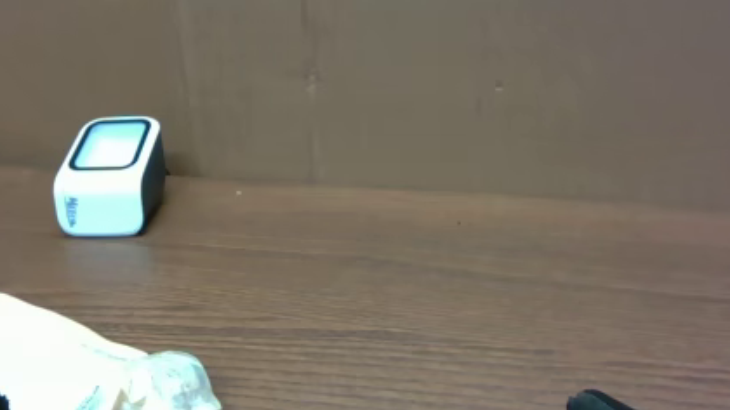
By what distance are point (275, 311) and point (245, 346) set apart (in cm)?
4.4

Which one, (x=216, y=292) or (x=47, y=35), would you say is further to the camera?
(x=47, y=35)

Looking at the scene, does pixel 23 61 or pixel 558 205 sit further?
pixel 23 61

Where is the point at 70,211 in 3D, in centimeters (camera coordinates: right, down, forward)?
(-28.8, 0.6, 52.1)

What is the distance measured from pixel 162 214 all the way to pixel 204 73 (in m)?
0.170

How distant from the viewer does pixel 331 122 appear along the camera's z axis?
627mm

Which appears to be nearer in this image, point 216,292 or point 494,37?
point 216,292

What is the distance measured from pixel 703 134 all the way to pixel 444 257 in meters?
0.279

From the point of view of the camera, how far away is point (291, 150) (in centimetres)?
65.0

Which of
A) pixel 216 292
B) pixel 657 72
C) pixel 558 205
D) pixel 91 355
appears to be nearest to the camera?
pixel 91 355

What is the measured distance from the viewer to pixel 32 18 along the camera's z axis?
64.3 centimetres

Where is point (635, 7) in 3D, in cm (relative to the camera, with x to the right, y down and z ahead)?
(23.8, -17.6, 53.4)

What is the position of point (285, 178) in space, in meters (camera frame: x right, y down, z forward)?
(-0.096, -0.032, 0.667)

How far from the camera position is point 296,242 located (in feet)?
1.734

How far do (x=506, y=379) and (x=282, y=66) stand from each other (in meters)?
0.399

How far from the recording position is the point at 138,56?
25.05 inches

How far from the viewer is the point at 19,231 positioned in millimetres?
545

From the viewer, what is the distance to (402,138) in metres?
0.622

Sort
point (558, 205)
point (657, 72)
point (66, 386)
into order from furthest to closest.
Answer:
1. point (558, 205)
2. point (657, 72)
3. point (66, 386)

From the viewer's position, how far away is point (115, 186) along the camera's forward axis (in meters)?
0.516

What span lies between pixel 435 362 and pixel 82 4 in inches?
22.06

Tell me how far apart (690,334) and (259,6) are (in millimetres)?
480

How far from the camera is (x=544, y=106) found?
58.3cm
